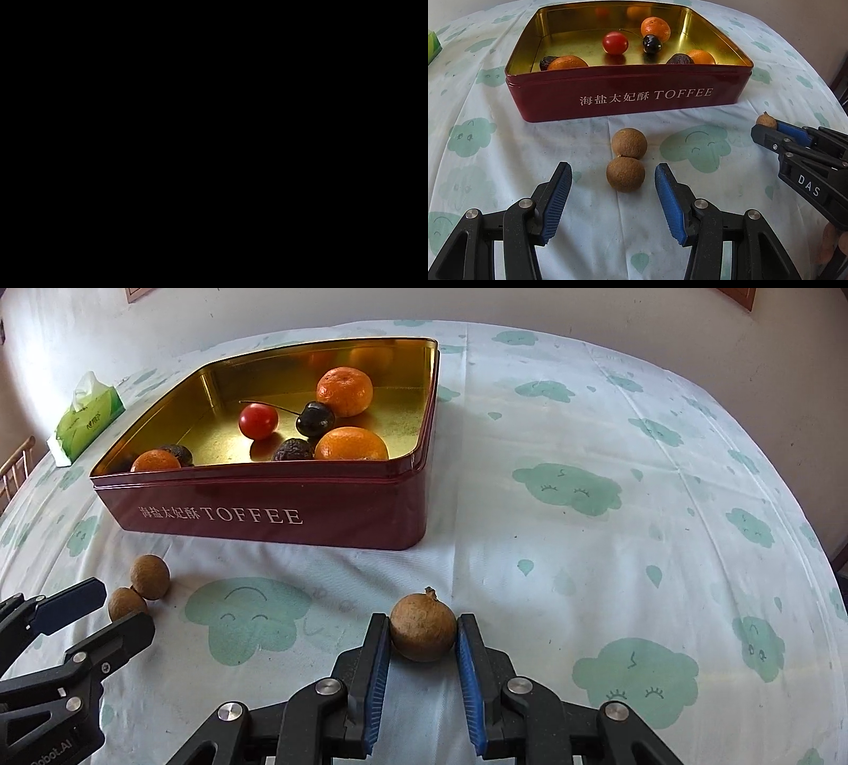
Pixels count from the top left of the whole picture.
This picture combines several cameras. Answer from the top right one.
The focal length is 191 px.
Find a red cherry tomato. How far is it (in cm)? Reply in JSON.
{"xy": [614, 42], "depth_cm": 21.2}
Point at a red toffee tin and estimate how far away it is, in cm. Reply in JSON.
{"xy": [630, 95], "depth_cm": 15.3}
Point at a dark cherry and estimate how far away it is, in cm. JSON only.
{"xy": [652, 44], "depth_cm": 22.0}
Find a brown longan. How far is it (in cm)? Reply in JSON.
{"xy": [626, 174], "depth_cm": 11.4}
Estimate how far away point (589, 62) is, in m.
0.219
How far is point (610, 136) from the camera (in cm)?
15.3
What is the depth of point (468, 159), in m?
0.130
